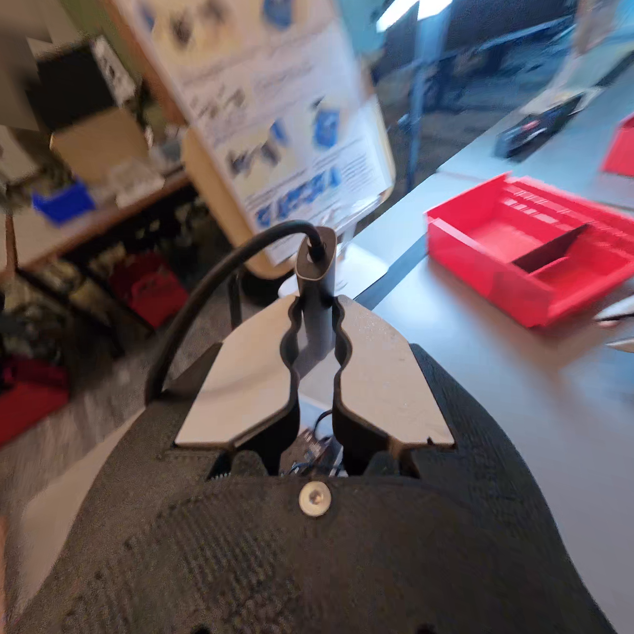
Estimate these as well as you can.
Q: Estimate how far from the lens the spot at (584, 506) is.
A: Roughly 31.3 centimeters from the viewpoint.
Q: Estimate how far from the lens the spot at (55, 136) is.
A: Roughly 103.5 centimeters from the viewpoint.
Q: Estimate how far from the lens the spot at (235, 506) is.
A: Roughly 4.9 centimeters from the viewpoint.
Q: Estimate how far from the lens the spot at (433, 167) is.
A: Roughly 218.7 centimeters from the viewpoint.
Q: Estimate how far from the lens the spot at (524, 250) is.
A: Roughly 56.0 centimeters from the viewpoint.
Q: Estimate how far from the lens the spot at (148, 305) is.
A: Roughly 159.2 centimeters from the viewpoint.
